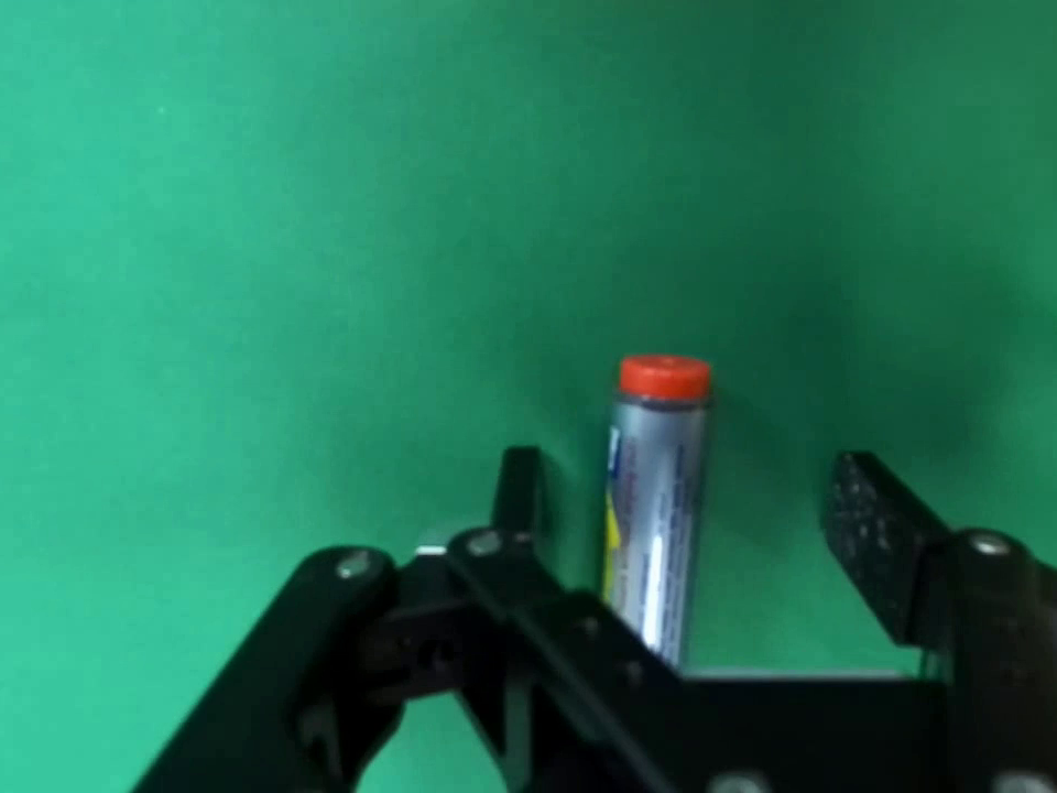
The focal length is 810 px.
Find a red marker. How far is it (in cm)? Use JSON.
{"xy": [657, 508], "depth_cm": 15.6}
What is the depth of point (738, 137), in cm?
15.2
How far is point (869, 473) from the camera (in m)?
0.15
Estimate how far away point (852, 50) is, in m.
0.15
